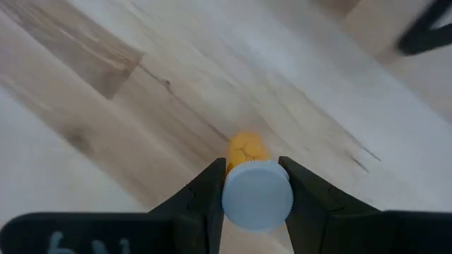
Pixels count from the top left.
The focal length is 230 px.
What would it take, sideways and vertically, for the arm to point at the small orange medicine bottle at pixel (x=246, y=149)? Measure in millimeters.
2 millimeters to the left, 5 millimeters up.
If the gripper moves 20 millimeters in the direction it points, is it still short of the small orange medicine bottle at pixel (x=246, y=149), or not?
No.
